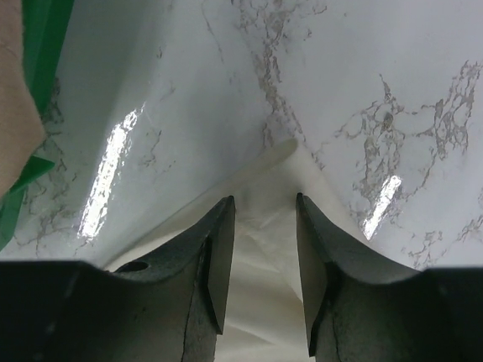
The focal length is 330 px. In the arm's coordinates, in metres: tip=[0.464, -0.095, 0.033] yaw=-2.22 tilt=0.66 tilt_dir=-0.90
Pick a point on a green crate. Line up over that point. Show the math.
Green crate: at (44, 12)
Spot straight below the gripper: (258, 195)
Gap right in the picture ≈ -0.062 m
Gap up in the picture ≈ 0.072 m
Picture right, in the arm's axes = (cos(yaw), sin(yaw)) = (cos(-2.22), sin(-2.22)) = (-0.605, -0.797)
Picture up, in the arm's axes = (-sin(yaw), cos(yaw)) = (0.797, -0.605)
Move = gap right × picture right + gap up × picture up = -0.062 × (-0.605, -0.797) + 0.072 × (0.797, -0.605) = (0.095, 0.006) m
New position = tip + move = (0.464, -0.095) + (0.095, 0.006) = (0.559, -0.089) m
Length of the move = √(0.095² + 0.006²) = 0.095 m
Lined up to begin with (within 0.02 m)? 0.095 ≥ 0.02, so no
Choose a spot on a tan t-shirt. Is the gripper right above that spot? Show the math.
Tan t-shirt: at (7, 87)
Spot straight below the gripper: (258, 195)
Gap right in the picture ≈ -0.063 m
Gap up in the picture ≈ 0.054 m
Picture right, in the arm's axes = (cos(yaw), sin(yaw)) = (cos(-2.22), sin(-2.22)) = (-0.605, -0.797)
Picture up, in the arm's axes = (-sin(yaw), cos(yaw)) = (0.797, -0.605)
Move = gap right × picture right + gap up × picture up = -0.063 × (-0.605, -0.797) + 0.054 × (0.797, -0.605) = (0.081, 0.018) m
New position = tip + move = (0.464, -0.095) + (0.081, 0.018) = (0.545, -0.077) m
Length of the move = √(0.081² + 0.018²) = 0.083 m
Lined up (within 0.02 m)? 0.083 ≥ 0.02, so no
